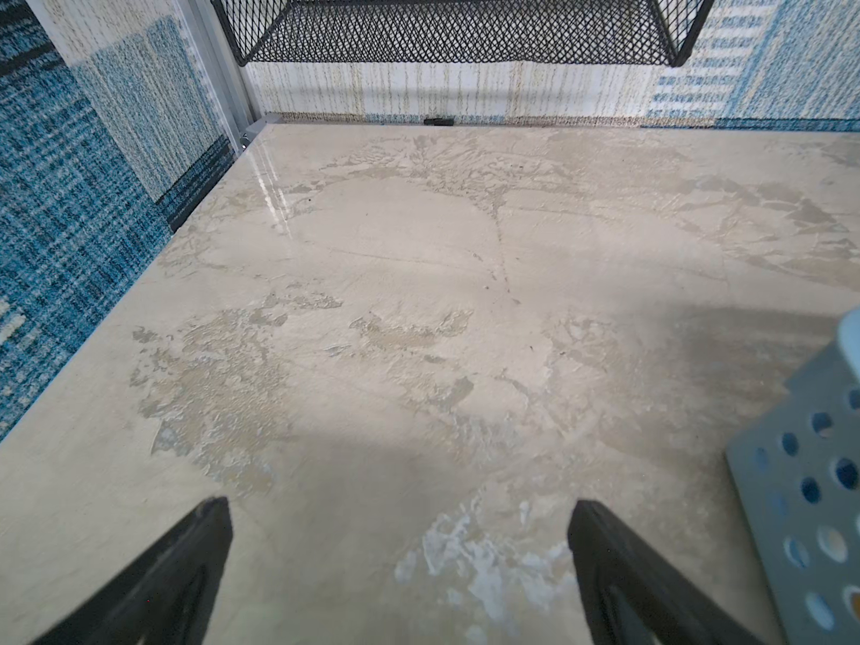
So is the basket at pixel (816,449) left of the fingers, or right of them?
right
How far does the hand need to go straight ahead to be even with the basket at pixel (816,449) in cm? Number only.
2.3
